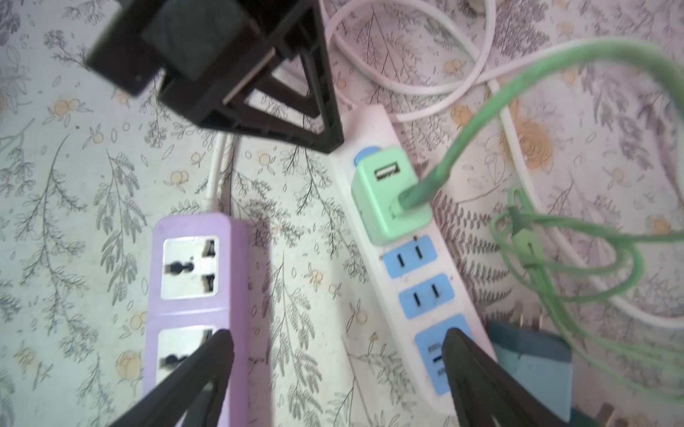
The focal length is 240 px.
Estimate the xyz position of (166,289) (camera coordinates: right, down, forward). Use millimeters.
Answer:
(-104, 45, 145)

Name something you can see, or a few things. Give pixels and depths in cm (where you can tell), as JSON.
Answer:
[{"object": "mint green plug", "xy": [388, 199]}, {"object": "purple power strip", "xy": [192, 295], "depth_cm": 14.4}, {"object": "white power strip", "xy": [373, 129], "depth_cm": 17.4}]

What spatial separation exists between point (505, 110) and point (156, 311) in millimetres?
288

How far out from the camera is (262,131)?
12.2cm

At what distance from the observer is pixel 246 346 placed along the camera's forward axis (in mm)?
164

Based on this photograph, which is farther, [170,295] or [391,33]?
[391,33]

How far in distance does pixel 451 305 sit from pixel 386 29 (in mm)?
222

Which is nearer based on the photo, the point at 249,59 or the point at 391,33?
the point at 249,59

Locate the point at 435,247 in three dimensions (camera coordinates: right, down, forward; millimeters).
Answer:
(63, 23, 155)

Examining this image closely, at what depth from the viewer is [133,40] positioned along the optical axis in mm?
66

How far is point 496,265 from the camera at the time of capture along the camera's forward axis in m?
0.18

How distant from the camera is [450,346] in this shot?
0.302ft

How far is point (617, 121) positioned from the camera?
0.21 metres

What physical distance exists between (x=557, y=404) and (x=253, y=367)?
0.19 meters

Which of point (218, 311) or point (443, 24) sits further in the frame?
point (443, 24)

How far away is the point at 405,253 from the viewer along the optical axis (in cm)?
15.4

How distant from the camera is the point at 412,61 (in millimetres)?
213

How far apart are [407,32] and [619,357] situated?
290 millimetres
